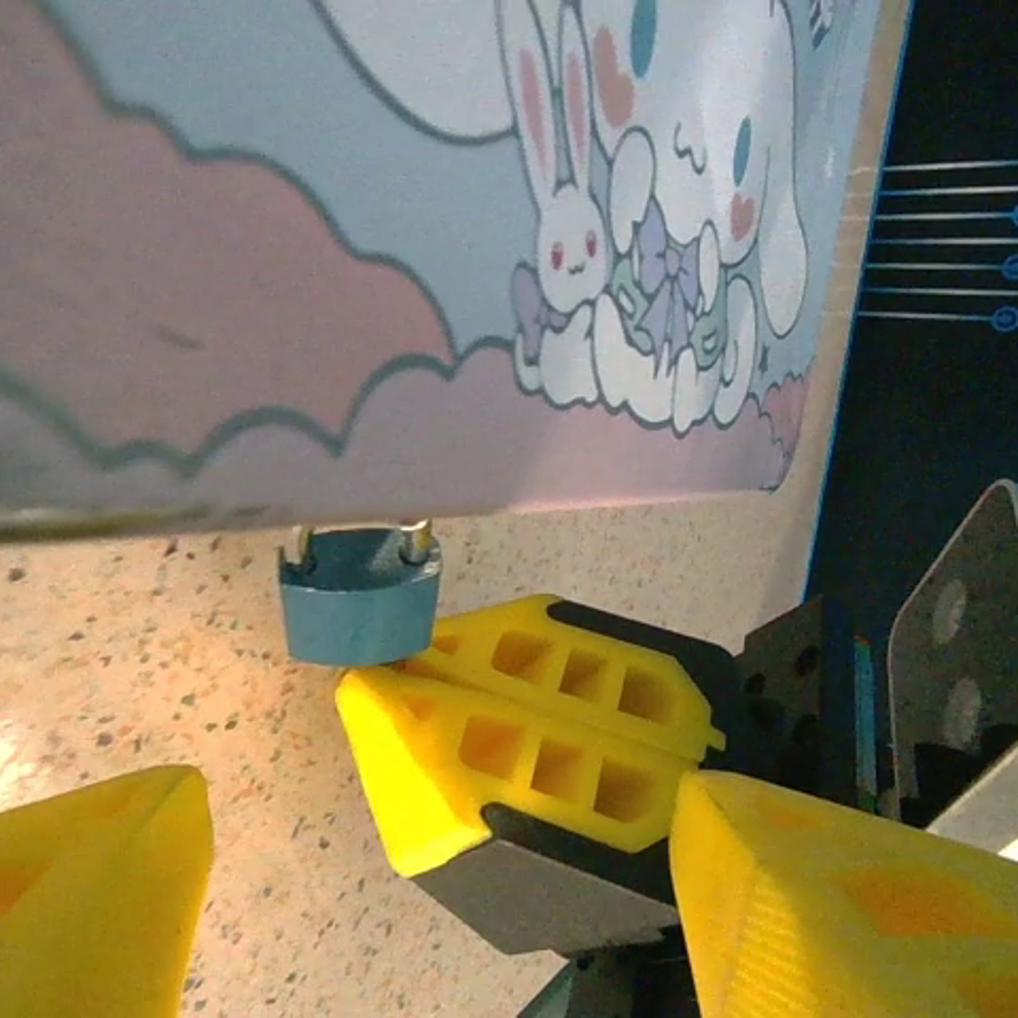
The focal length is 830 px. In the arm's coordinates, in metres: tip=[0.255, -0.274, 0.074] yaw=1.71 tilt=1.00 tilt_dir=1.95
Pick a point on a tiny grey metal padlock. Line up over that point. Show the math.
Tiny grey metal padlock: pixel (359, 588)
Going straight down, the gripper lands at: (98, 666)
Offset right in the picture: about 0.021 m
Offset up in the picture: about 0.014 m
Picture right, in the arm's axes = (cos(yaw), sin(yaw)) = (cos(1.71), sin(1.71)) = (-0.139, 0.990)
Picture up, in the arm's axes = (-sin(yaw), cos(yaw)) = (-0.990, -0.139)
Move = offset right * picture right + offset up * picture up = 0.021 * (-0.139, 0.990) + 0.014 * (-0.990, -0.139) = (-0.017, 0.019) m
Target = tip + move = (0.255, -0.274) + (-0.017, 0.019) = (0.238, -0.255) m
Length of the move = sqrt((-0.017)^2 + 0.019^2) = 0.025 m
Lined up already (within 0.02 m)? 0.025 >= 0.02, so no
